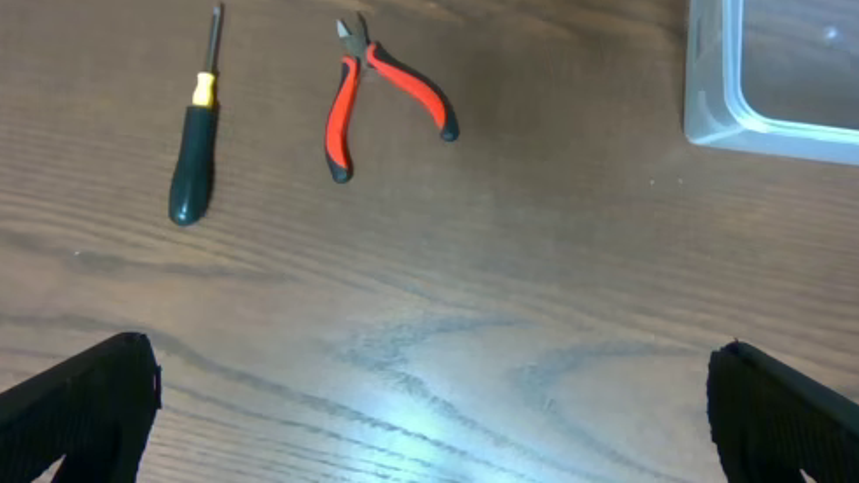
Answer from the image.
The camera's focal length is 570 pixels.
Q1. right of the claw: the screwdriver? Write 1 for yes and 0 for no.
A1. 0

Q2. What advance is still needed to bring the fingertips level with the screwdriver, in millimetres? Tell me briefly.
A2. The approach depth from the fingertips to the screwdriver is about 244mm.

